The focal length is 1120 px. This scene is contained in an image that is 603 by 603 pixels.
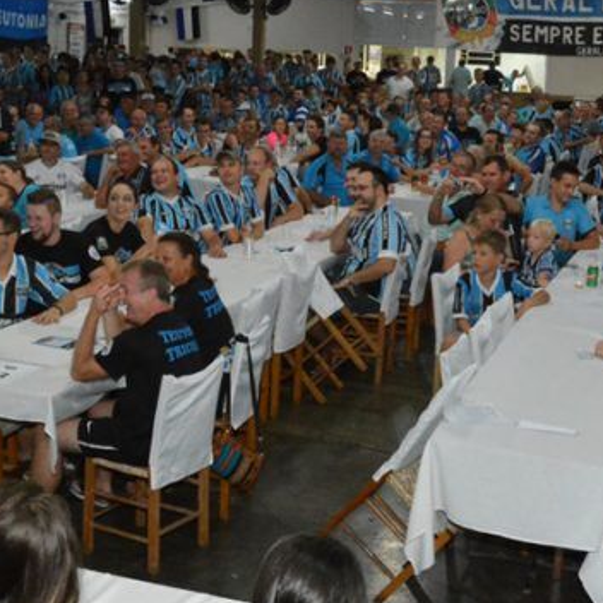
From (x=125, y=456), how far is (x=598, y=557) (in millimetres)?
1713

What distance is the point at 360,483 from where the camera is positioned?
511 cm

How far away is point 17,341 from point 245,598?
144cm

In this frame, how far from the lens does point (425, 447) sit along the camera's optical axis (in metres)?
3.72

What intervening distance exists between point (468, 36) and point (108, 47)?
21.8 ft

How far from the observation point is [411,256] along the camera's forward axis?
7.09 meters

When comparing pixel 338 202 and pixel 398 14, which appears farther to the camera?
pixel 398 14

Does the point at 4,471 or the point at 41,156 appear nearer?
the point at 4,471

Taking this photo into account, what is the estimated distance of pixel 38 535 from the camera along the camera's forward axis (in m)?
1.84

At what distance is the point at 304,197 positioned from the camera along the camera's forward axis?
326 inches

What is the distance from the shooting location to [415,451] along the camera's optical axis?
13.1ft

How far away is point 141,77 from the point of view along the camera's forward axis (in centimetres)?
1590

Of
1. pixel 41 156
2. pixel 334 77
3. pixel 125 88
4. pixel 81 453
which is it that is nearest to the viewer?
pixel 81 453

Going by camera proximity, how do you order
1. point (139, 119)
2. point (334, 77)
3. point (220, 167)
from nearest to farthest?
point (220, 167) → point (139, 119) → point (334, 77)

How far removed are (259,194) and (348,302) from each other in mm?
1664

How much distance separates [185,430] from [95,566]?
0.66 m

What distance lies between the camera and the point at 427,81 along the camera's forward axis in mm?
19908

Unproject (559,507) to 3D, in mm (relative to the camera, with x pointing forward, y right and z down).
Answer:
(3586, 827, 662)

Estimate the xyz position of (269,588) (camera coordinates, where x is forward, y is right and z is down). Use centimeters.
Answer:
(164, -5, 42)

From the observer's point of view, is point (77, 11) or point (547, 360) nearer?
point (547, 360)

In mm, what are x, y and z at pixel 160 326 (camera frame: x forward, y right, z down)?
(4114, -516, 91)

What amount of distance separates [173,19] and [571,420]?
68.8 ft

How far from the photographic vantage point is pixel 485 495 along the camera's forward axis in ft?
12.0
